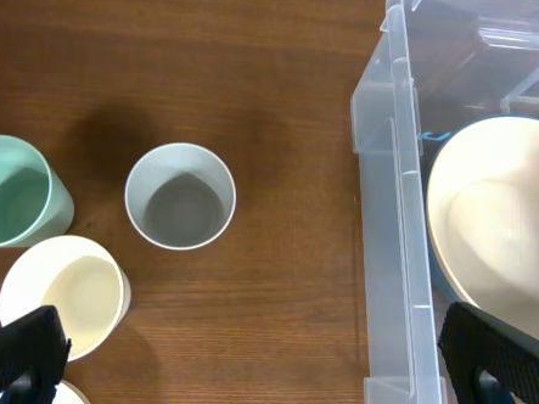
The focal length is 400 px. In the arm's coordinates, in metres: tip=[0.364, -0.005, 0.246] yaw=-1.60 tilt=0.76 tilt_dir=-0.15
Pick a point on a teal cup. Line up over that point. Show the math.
Teal cup: pixel (1, 202)
Going straight down, the gripper lands at: (222, 312)
Offset right in the image ≈ -0.189 m
Offset up in the image ≈ 0.086 m
Image right, in the arm's axes = (cos(yaw), sin(yaw)) = (cos(-1.60), sin(-1.60)) = (-0.029, -1.000)
Image up, in the arm's axes = (-sin(yaw), cos(yaw)) = (1.000, -0.029)
Move = offset right × image right + offset up × image up = -0.189 × (-0.029, -1.000) + 0.086 × (1.000, -0.029) = (0.091, 0.187) m
New position = tip + move = (0.364, -0.005) + (0.091, 0.187) = (0.455, 0.182) m
Length of the move = √(0.091² + 0.187²) = 0.208 m
Lined up before moving (within 0.02 m)? 0.208 ≥ 0.02, so no
